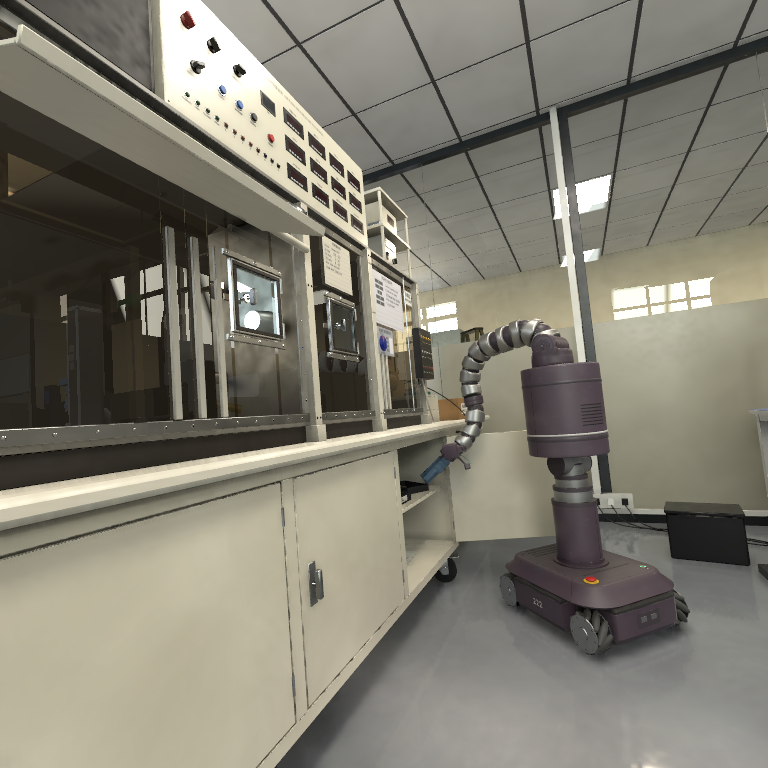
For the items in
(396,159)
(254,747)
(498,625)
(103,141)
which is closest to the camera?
(103,141)

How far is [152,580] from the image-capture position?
0.643 m

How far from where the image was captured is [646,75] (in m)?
2.762

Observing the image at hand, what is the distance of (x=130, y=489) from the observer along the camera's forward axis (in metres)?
0.596

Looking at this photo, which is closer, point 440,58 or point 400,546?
point 400,546

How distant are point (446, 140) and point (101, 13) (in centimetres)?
294.8

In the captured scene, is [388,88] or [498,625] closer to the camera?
[498,625]

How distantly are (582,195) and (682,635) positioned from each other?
4107mm

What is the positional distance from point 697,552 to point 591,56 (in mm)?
2838

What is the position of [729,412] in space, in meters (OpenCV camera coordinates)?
(2.080, 0.172, 2.569)

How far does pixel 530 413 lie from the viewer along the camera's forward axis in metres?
1.645

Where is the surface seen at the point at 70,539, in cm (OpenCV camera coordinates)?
(-40.6, 20.1, 55.2)

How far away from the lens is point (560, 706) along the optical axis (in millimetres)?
1141

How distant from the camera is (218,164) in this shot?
682mm

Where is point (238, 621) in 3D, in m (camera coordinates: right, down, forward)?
(-0.268, 0.437, 0.785)

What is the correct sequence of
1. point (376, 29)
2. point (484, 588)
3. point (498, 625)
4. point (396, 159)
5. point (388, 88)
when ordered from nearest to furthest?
point (498, 625), point (484, 588), point (376, 29), point (388, 88), point (396, 159)

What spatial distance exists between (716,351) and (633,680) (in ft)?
7.148

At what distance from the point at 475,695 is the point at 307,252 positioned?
4.416 ft

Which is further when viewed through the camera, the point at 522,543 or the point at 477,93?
the point at 477,93

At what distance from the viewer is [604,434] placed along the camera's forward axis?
155.7 centimetres

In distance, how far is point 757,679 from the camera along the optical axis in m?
1.183

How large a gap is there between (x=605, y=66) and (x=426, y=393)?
95.05 inches

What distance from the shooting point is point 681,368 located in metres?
2.677
